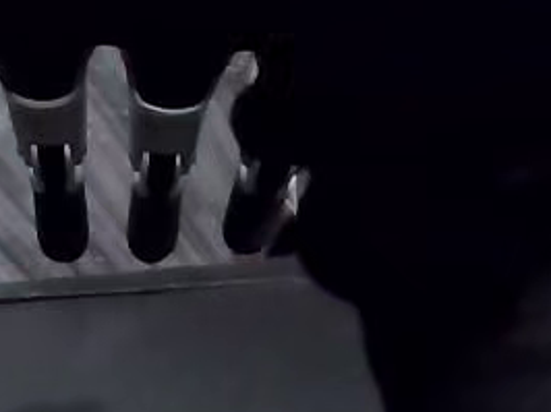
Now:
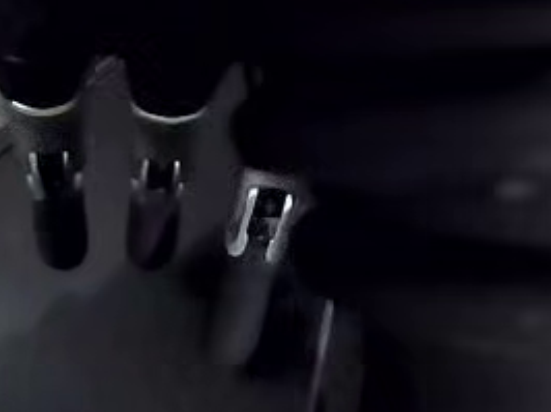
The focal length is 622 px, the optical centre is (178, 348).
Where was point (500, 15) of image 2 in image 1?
on the gripper
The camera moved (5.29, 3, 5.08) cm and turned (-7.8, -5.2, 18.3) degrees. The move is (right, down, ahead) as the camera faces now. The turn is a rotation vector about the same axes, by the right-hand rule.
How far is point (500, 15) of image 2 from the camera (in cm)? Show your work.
Same point in image 1: it moves with the camera, so can't triangulate
Depth by eye ≈ 3.9 cm
